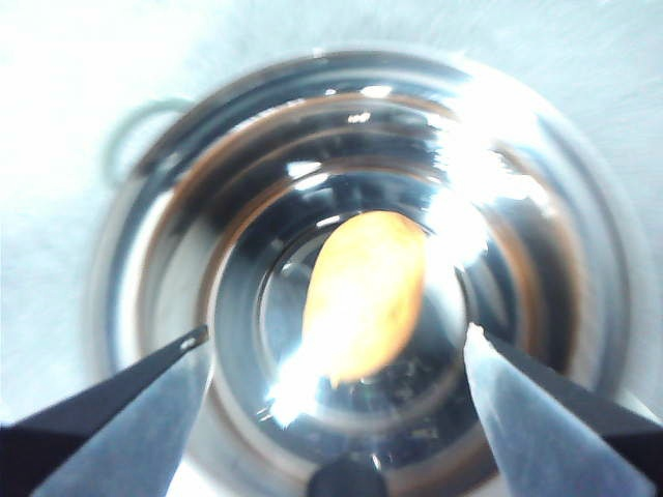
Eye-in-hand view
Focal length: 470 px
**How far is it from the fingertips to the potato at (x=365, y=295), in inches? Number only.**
3.6

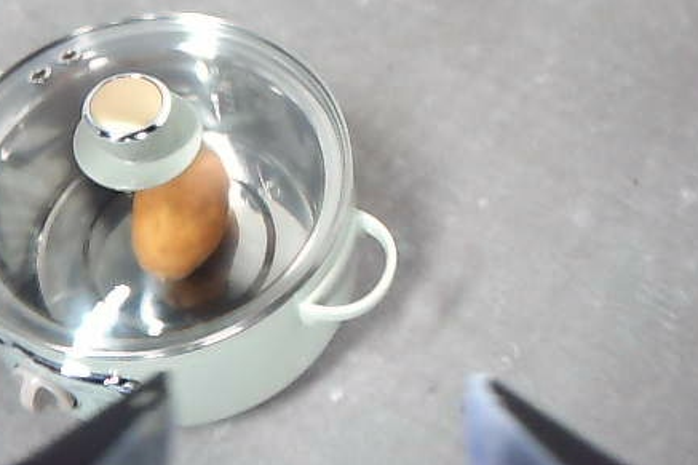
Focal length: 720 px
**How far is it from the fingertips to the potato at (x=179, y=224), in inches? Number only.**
12.7

